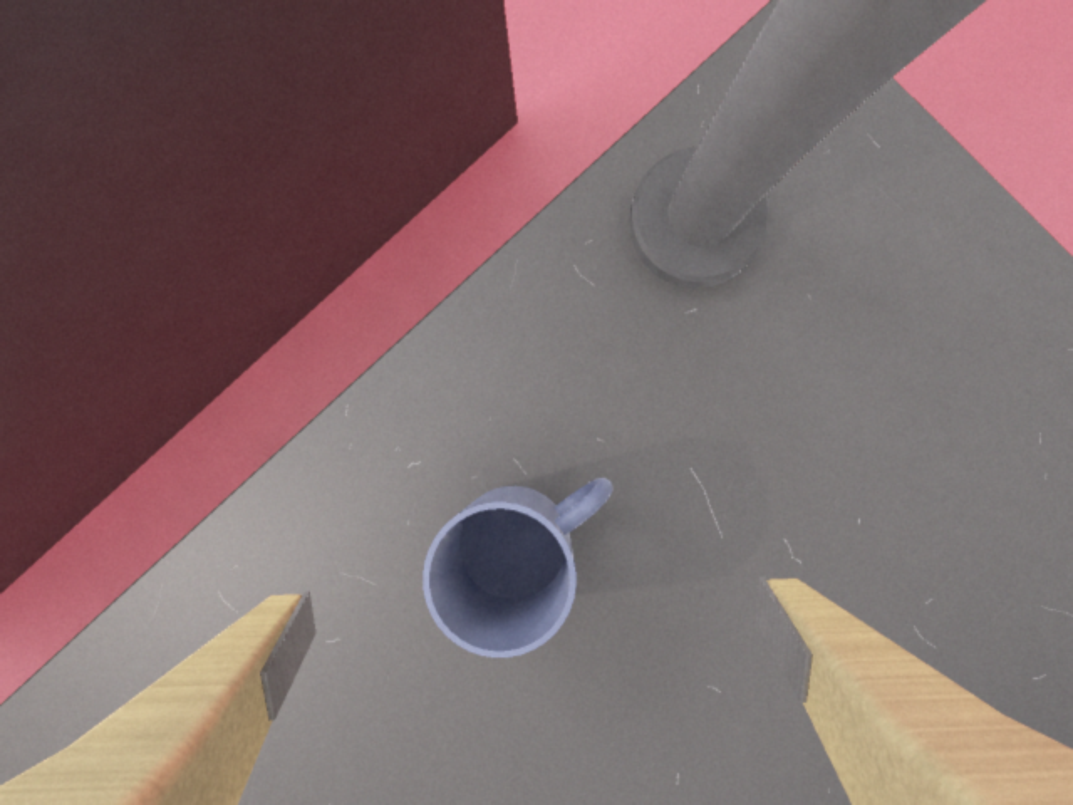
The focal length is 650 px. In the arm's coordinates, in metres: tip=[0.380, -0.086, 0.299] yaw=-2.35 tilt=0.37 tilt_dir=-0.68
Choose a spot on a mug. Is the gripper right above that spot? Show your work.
Mug: pixel (507, 569)
Going straight down, the gripper lands at: (549, 481)
Gap right in the image ≈ -0.029 m
Gap up in the image ≈ -0.056 m
Image right, in the arm's axes = (cos(yaw), sin(yaw)) = (cos(-2.35), sin(-2.35)) = (-0.703, -0.711)
Image up, in the arm's axes = (-sin(yaw), cos(yaw)) = (0.711, -0.703)
Move = gap right × image right + gap up × image up = -0.029 × (-0.703, -0.711) + (-0.056) × (0.711, -0.703) = (-0.019, 0.060) m
Goal = tip + move = (0.380, -0.086) + (-0.019, 0.060) = (0.361, -0.026) m
Distance to move = √((-0.019)² + 0.060²) = 0.063 m
Lined up (within 0.02 m)? 0.063 ≥ 0.02, so no
